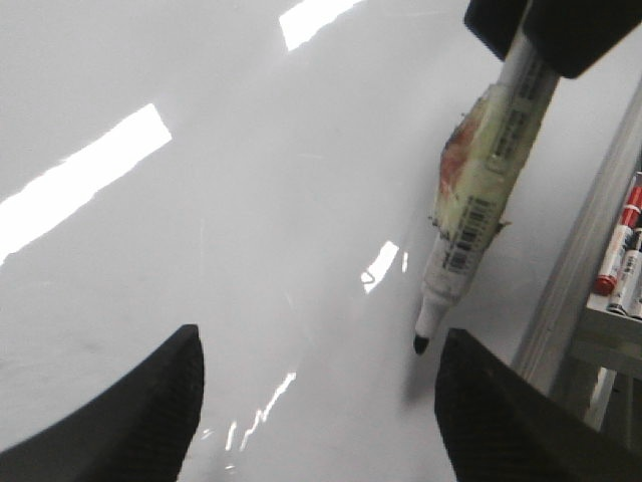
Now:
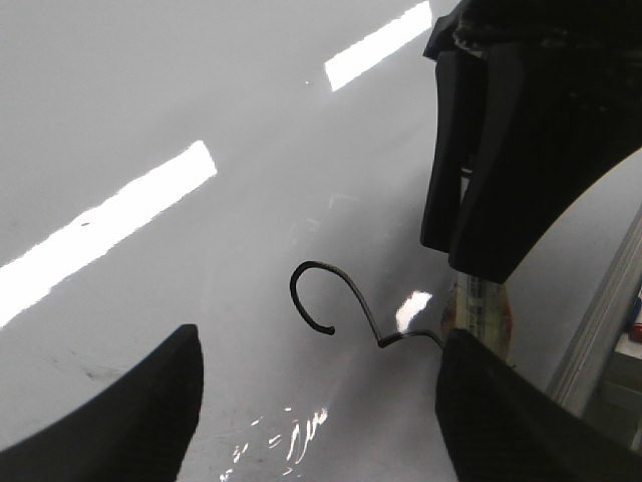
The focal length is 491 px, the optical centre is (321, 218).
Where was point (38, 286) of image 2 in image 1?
out of view
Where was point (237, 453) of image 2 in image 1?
hidden
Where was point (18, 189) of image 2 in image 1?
out of view
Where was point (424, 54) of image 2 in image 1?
moved
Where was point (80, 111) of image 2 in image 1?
out of view
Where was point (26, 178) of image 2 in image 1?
out of view
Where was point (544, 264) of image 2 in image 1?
[510, 215]
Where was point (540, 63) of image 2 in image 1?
out of view
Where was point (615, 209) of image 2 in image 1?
[583, 153]
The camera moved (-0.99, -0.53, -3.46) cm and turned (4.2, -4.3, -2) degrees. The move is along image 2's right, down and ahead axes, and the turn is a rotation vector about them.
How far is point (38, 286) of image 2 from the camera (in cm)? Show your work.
Same point in image 1: out of view, so can't triangulate
Estimated depth ≈ 20.6 cm
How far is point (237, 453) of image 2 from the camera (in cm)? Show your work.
Same point in image 1: hidden, so can't triangulate
Estimated depth ≈ 19.6 cm
